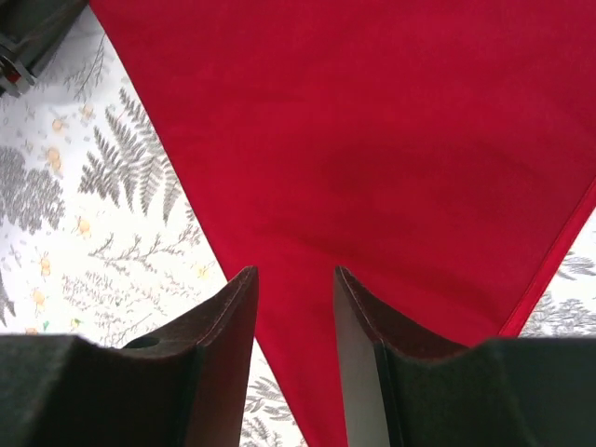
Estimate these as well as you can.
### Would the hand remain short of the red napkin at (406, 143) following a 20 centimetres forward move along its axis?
no

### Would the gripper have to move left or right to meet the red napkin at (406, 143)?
right

